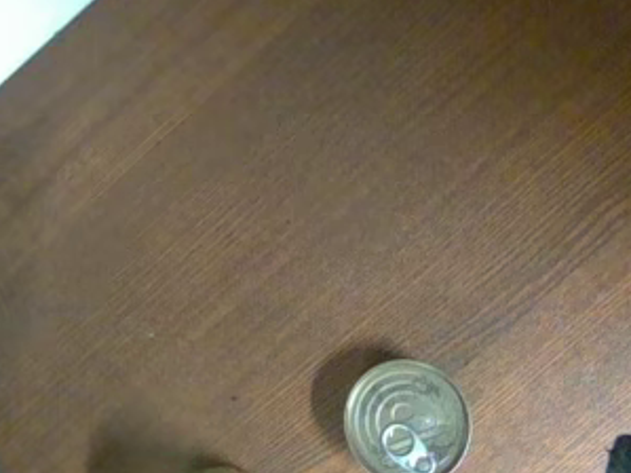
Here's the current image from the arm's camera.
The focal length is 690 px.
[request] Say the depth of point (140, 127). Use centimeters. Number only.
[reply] 53.5
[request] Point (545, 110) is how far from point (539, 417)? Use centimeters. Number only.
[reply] 20.6
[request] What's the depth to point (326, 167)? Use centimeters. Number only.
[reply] 50.3
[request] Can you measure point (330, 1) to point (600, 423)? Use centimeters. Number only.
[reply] 35.3
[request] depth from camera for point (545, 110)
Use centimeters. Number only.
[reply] 48.8
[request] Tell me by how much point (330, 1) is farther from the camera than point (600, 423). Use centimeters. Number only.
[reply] 9.4
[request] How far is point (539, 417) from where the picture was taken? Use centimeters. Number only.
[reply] 44.5
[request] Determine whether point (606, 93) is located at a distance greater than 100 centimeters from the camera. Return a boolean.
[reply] False
